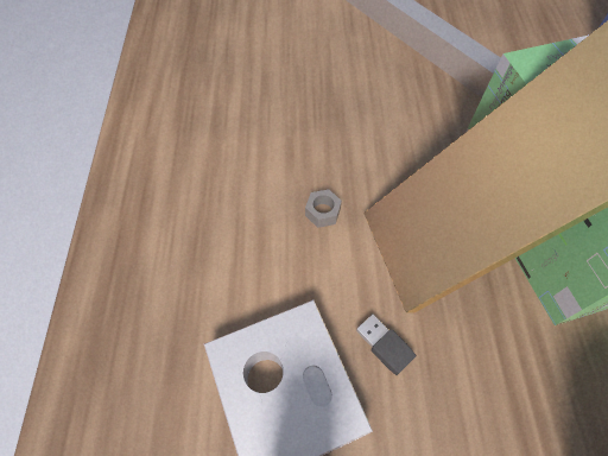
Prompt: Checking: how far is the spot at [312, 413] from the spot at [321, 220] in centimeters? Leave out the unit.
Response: 10.6

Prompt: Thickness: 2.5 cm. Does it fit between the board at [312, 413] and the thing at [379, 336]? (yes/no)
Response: No

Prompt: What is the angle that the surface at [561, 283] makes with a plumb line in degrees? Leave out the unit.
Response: 0

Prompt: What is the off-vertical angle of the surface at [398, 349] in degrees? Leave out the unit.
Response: 89

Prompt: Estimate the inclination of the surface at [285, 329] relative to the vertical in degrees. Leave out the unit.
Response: 90

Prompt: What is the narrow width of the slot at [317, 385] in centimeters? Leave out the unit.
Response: 1.0

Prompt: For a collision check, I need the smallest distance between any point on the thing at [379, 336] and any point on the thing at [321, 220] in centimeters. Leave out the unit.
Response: 6.0

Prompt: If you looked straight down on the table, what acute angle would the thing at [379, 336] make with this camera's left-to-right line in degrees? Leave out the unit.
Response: 49

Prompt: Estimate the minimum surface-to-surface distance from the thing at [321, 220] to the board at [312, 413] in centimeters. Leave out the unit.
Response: 5.2

